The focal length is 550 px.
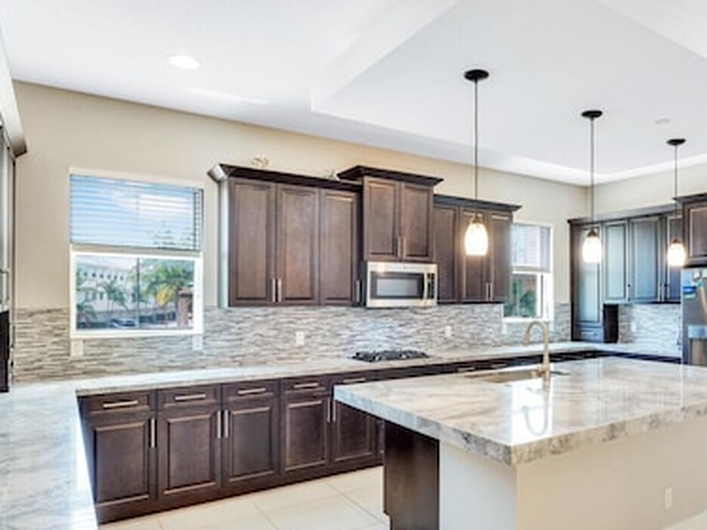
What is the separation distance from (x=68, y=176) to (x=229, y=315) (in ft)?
4.89

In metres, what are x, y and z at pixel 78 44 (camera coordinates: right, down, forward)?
(-1.55, -1.26, 3.60)

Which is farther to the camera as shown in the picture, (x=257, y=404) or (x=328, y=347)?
(x=328, y=347)

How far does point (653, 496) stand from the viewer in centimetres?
287

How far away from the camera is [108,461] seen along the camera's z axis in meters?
3.81

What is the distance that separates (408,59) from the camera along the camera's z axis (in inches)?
117

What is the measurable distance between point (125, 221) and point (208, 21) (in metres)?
1.92

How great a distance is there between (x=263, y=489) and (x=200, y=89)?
293 centimetres

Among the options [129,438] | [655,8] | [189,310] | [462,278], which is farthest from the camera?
[462,278]

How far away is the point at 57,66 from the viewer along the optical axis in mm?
3978

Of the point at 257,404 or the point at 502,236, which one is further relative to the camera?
the point at 502,236

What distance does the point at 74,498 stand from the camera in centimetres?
172

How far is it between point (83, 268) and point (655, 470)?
13.5 ft

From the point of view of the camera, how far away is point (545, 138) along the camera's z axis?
4421 millimetres

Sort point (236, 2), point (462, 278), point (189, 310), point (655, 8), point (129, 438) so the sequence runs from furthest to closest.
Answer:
point (462, 278) → point (189, 310) → point (129, 438) → point (236, 2) → point (655, 8)

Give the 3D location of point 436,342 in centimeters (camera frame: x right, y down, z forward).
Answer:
(89, 82, 575)

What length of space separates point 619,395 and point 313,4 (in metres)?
2.56

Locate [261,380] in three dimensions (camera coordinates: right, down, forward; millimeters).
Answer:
(-658, 863, 4247)

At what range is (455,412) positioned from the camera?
8.00ft

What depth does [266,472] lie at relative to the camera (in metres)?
4.24

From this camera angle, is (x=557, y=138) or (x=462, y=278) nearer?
(x=557, y=138)

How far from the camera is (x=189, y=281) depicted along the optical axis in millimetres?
4758

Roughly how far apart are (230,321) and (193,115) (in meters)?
1.68
